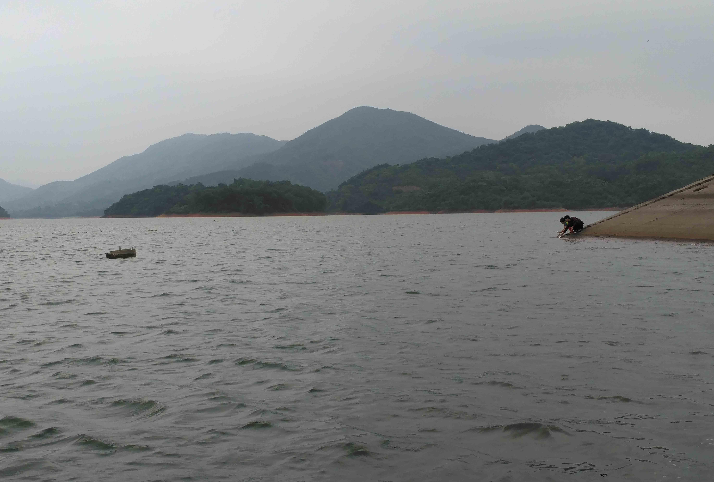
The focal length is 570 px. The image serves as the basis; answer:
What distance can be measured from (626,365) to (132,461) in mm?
8475

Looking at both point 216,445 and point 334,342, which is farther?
point 334,342

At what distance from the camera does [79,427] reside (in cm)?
818

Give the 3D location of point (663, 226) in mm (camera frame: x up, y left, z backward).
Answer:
(1072, -22149, -41219)

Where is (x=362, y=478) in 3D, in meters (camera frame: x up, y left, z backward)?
(-2.69, -0.07, -6.46)

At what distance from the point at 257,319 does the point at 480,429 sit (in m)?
9.84

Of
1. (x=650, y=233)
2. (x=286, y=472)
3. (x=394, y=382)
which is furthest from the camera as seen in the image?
(x=650, y=233)

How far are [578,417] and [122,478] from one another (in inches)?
236

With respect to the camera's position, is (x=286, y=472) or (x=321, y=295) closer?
(x=286, y=472)

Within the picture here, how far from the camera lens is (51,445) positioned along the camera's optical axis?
755 centimetres

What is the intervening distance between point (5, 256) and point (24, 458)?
4486cm

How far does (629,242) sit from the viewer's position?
136 feet

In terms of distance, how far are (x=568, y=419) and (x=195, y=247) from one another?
4970cm

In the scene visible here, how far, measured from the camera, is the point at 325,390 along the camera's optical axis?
9664mm

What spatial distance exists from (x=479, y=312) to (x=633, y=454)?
970cm

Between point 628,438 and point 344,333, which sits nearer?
point 628,438

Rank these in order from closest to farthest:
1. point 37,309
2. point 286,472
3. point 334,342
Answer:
point 286,472, point 334,342, point 37,309

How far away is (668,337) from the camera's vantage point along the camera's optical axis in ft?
41.5

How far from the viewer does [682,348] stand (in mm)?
11547

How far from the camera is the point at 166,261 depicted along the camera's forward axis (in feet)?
126

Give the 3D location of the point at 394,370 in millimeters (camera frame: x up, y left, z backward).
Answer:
(-2431, -706, -10758)

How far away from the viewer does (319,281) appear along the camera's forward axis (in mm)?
25547

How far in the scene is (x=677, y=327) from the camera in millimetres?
13656
